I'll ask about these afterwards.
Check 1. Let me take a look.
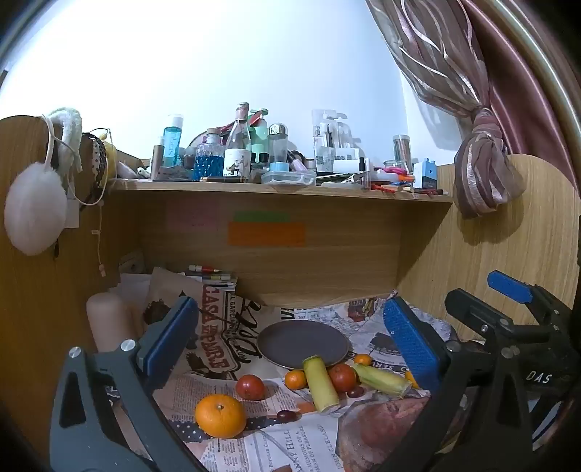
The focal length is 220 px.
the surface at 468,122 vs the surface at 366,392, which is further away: the surface at 468,122
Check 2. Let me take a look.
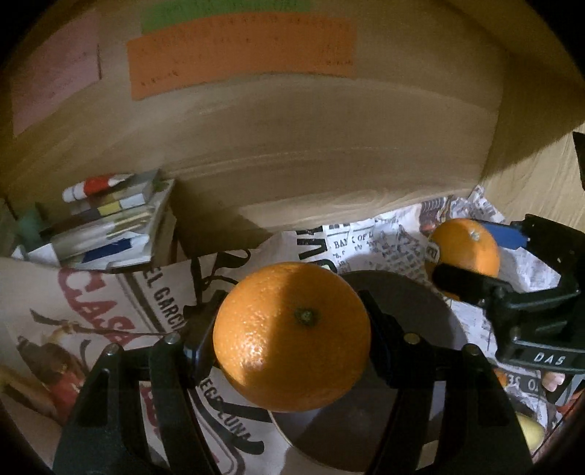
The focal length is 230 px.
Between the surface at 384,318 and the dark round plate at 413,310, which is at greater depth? the dark round plate at 413,310
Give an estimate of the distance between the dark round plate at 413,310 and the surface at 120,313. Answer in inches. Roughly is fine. 10 in
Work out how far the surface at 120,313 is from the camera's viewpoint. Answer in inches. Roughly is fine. 5 in
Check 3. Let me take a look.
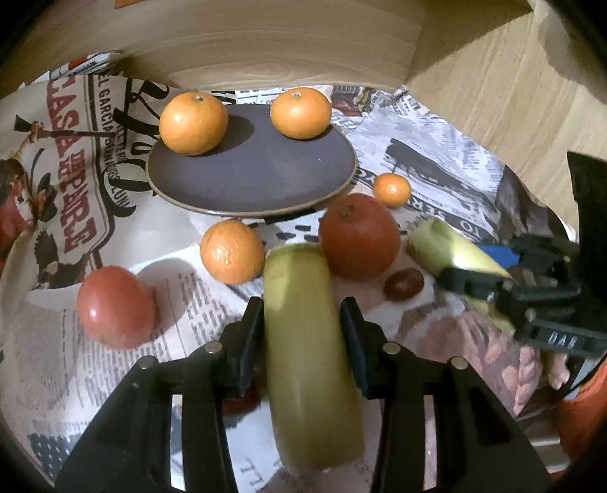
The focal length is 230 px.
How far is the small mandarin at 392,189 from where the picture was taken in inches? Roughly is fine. 7 in
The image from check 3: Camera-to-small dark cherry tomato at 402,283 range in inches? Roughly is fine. 5 in
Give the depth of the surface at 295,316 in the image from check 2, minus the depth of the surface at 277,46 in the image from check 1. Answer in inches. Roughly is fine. -18 in
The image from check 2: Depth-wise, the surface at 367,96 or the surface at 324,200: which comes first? the surface at 367,96
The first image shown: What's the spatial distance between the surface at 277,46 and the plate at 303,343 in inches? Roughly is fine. 34 in
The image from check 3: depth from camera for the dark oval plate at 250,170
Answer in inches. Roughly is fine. 8 in
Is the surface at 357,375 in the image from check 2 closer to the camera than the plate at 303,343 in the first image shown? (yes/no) yes
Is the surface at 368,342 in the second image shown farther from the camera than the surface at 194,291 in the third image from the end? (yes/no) no
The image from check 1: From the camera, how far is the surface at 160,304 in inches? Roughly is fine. 16 in
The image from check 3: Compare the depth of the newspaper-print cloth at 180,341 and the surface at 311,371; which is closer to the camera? the surface at 311,371
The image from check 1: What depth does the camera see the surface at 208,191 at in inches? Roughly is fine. 14 in
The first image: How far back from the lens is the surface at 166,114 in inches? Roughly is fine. 20 in
